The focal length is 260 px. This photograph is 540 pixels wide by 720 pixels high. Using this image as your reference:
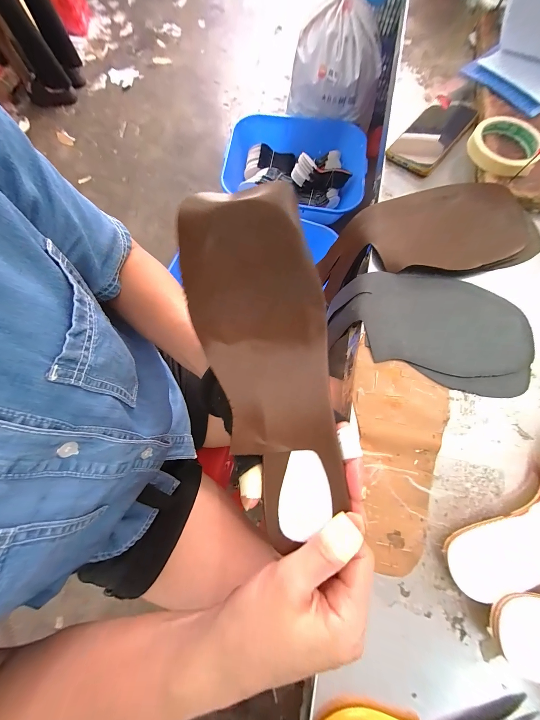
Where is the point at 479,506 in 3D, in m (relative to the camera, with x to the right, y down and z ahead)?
(0.209, 0.146, 0.256)

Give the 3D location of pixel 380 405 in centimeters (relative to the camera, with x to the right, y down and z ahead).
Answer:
(12.3, 5.1, 28.7)

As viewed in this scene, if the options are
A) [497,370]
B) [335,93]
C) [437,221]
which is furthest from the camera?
[335,93]

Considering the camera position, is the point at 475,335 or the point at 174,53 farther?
the point at 174,53

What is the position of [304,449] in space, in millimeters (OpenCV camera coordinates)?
(23, 60, 173)

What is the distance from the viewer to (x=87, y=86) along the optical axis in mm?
1539

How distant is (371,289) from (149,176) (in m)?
1.55

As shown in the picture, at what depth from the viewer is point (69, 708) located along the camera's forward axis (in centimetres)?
16.2

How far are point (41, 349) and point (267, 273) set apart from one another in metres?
0.15

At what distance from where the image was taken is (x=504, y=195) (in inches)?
13.39

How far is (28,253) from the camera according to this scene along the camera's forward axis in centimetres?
15.2

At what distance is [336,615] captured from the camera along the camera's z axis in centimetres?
14.4

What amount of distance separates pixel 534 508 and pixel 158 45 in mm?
2695

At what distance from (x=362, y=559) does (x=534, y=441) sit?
9.90 inches

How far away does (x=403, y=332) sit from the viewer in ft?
1.02

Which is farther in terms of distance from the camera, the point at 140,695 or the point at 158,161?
the point at 158,161

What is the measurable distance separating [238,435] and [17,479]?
130 mm

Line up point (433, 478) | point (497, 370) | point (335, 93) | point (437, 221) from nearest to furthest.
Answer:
1. point (433, 478)
2. point (497, 370)
3. point (437, 221)
4. point (335, 93)

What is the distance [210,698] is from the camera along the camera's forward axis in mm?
141

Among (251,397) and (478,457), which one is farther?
(478,457)

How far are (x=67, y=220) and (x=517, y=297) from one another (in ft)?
1.60

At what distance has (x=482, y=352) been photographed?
30.1cm

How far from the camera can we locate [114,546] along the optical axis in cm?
28.9
